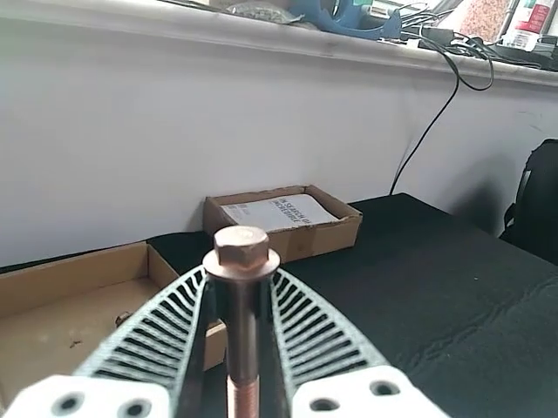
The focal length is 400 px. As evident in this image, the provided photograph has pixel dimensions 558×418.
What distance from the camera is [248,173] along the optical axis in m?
0.58

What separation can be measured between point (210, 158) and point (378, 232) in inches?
14.07

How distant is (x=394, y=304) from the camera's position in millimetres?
516

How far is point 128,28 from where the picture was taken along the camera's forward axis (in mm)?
373

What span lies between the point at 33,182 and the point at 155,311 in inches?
14.54

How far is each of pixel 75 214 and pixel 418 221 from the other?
2.121ft

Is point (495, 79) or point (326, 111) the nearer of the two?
point (326, 111)

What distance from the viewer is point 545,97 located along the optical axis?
107.5 cm

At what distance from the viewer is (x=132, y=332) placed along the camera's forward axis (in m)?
0.09

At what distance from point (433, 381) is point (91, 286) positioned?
359 millimetres

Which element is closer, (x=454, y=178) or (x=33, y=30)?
(x=33, y=30)

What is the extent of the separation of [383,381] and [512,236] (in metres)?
1.00

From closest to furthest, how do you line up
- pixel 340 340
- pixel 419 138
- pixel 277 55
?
pixel 340 340 → pixel 277 55 → pixel 419 138

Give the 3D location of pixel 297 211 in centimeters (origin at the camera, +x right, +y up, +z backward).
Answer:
(4.2, -1.0, -60.9)

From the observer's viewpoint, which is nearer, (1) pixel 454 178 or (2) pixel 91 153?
(2) pixel 91 153

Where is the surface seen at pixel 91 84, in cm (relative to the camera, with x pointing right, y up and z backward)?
(-17.9, 12.0, -39.7)

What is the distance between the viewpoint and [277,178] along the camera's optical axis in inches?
24.40

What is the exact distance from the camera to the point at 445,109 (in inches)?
31.64

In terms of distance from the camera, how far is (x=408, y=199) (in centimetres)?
90.4

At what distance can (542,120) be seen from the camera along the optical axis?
1.14 m

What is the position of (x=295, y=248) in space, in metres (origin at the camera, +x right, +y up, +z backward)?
(0.033, -0.060, -0.534)

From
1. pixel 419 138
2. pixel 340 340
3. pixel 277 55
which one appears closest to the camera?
pixel 340 340

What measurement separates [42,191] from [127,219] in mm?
103
